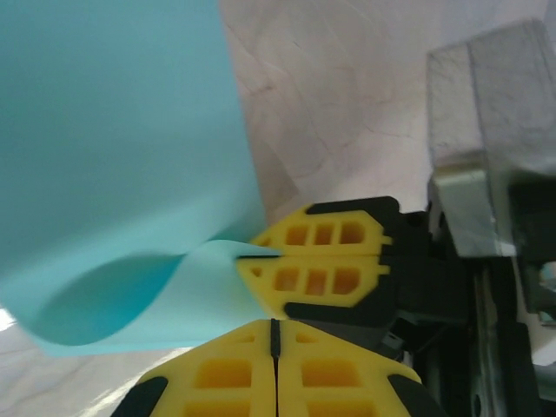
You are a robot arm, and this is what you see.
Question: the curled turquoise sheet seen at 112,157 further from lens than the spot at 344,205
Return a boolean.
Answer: false

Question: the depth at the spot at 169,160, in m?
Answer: 0.119 meters

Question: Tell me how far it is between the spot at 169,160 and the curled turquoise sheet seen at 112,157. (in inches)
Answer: 0.8 inches

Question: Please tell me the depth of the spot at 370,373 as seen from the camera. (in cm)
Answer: 6.3 centimeters

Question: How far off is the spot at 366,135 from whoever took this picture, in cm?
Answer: 20.5 centimeters

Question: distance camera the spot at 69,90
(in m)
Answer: 0.092 meters

